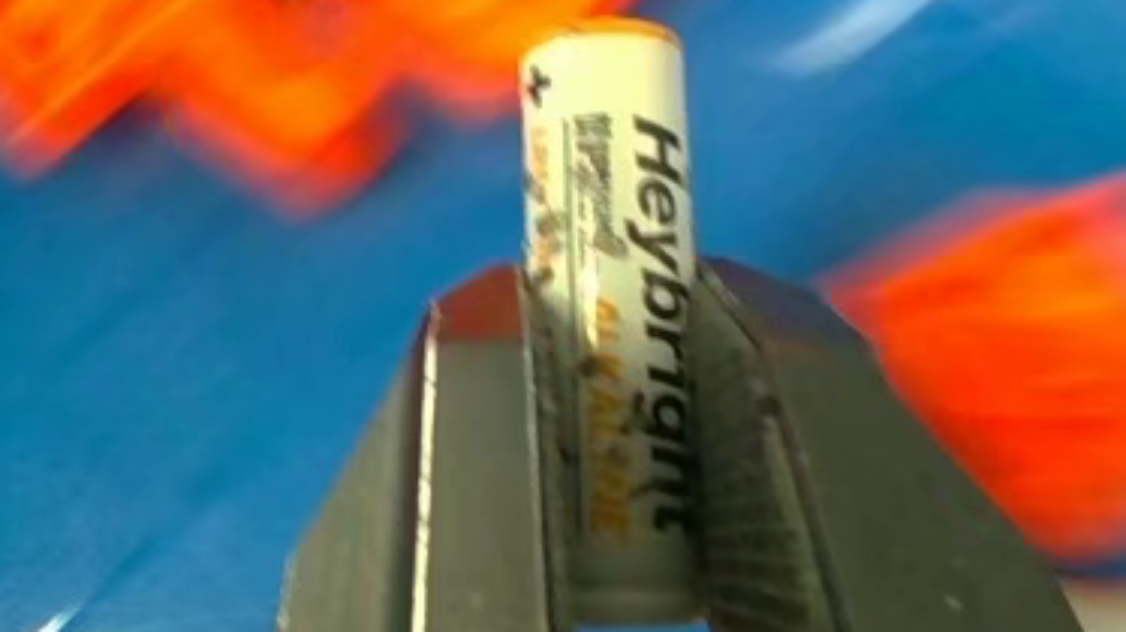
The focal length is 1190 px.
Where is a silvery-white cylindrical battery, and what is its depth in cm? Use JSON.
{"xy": [603, 88], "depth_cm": 9.7}
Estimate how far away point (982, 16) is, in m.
0.149
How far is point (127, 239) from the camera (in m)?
0.157
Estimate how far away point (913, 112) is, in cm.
14.4
